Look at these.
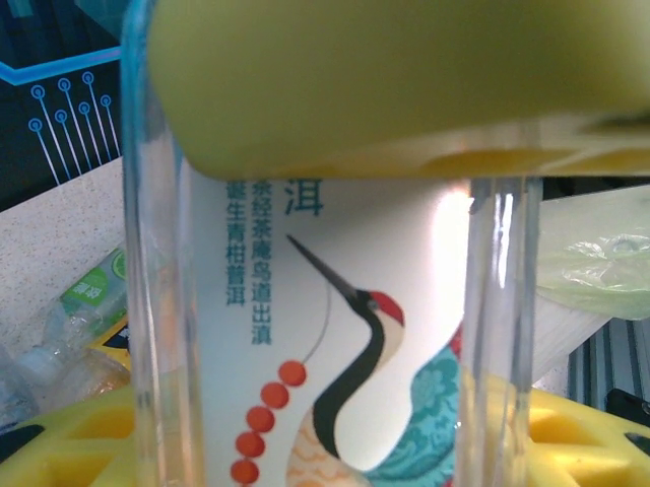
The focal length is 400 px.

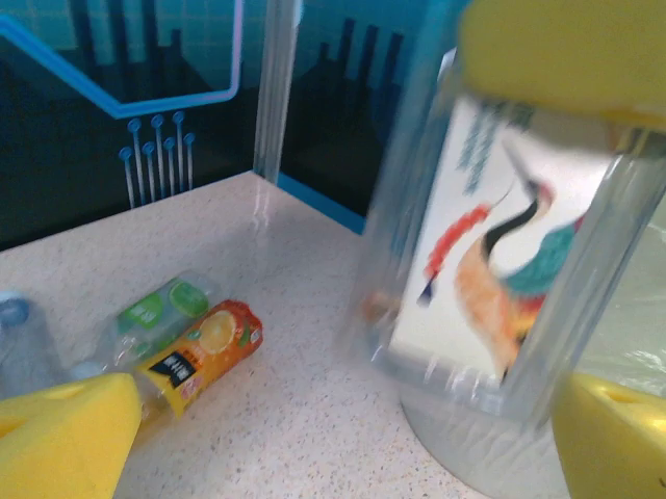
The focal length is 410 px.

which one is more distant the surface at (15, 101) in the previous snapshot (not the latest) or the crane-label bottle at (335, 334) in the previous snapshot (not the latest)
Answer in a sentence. Measured from the camera, the farther of the surface at (15, 101) in the previous snapshot (not the latest) and the crane-label bottle at (335, 334) in the previous snapshot (not the latest) is the surface at (15, 101) in the previous snapshot (not the latest).
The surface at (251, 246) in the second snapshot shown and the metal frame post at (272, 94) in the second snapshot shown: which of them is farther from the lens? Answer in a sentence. Measured from the camera, the farther of the surface at (251, 246) in the second snapshot shown and the metal frame post at (272, 94) in the second snapshot shown is the metal frame post at (272, 94) in the second snapshot shown.
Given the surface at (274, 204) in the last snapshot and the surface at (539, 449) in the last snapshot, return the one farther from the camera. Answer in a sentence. Between the surface at (539, 449) in the last snapshot and the surface at (274, 204) in the last snapshot, the one that lies farther from the camera is the surface at (274, 204) in the last snapshot.
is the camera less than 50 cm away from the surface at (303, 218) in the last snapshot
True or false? false
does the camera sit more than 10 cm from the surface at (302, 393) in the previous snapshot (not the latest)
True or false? false
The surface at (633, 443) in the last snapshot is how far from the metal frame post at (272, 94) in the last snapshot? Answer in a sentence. The direct distance between the metal frame post at (272, 94) in the last snapshot and the surface at (633, 443) in the last snapshot works out to 75.6 cm.
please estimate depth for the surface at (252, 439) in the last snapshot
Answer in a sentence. By my estimate, the surface at (252, 439) in the last snapshot is 37.7 cm from the camera.
